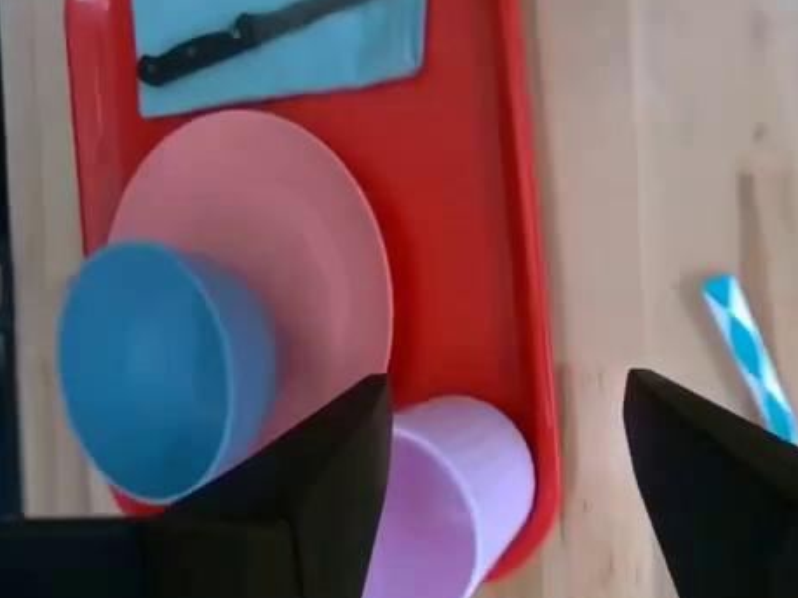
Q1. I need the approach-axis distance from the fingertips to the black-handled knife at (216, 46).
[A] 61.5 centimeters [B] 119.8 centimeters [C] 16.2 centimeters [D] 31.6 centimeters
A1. [D] 31.6 centimeters

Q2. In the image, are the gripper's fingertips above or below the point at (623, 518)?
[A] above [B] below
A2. [A] above

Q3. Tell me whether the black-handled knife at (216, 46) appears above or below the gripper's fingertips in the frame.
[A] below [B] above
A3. [B] above

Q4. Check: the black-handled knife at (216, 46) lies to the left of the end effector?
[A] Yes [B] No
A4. [A] Yes

